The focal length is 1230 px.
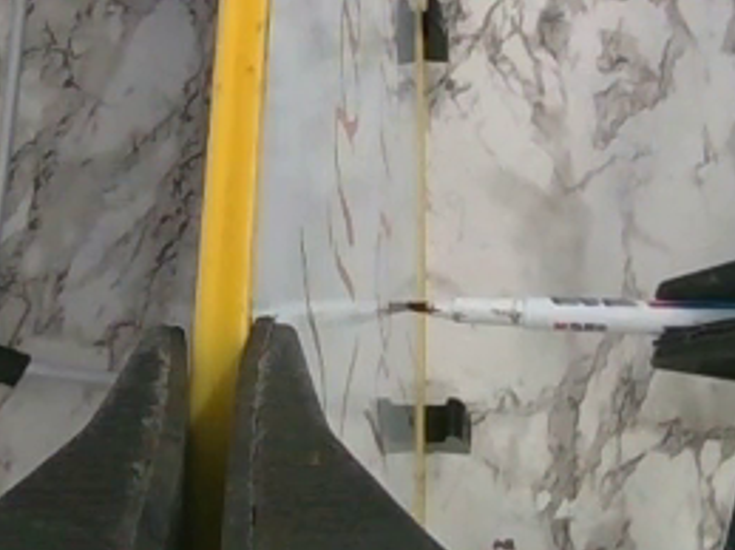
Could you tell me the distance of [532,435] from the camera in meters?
0.469

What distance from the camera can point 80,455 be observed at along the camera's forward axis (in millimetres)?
99

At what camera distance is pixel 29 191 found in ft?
1.290

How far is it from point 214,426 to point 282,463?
12 millimetres

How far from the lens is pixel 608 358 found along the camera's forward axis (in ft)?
1.645

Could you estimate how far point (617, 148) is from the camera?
0.546m

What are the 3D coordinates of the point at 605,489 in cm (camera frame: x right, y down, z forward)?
(8.9, 8.1, 47.9)

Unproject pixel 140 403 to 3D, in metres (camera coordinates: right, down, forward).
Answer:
(-0.021, 0.012, 0.112)

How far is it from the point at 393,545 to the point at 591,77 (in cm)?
49.0

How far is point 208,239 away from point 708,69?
1.639 ft

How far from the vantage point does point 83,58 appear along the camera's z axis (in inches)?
16.50

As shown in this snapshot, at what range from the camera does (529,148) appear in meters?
0.518

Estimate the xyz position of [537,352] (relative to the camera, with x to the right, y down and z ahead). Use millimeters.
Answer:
(65, 29, 483)

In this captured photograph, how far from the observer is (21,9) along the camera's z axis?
0.406 meters

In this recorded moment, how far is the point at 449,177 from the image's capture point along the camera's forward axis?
0.490 meters
